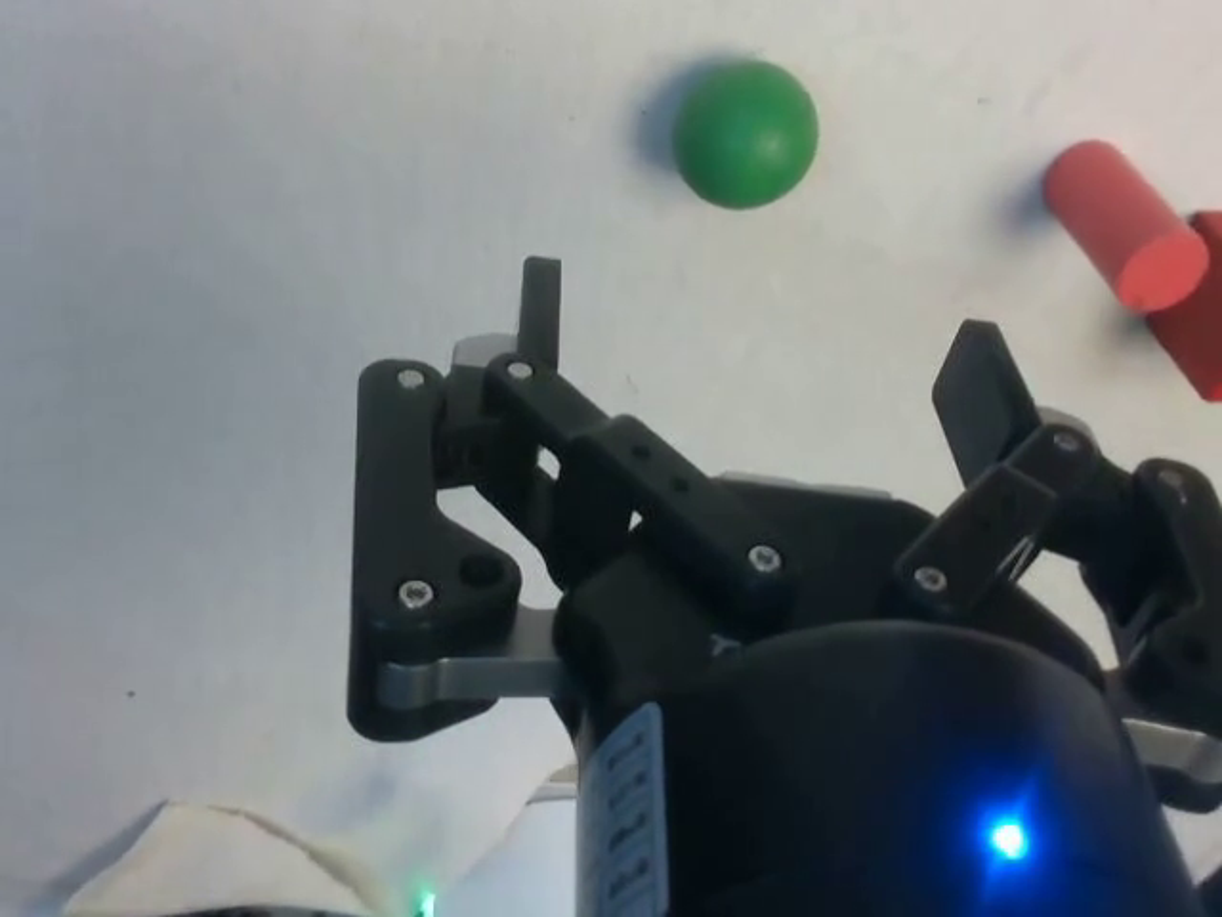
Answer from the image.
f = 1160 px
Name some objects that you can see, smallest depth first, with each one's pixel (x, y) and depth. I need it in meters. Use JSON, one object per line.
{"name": "green ball", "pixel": [747, 132], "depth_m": 0.340}
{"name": "red cylinder", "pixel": [1150, 258], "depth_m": 0.358}

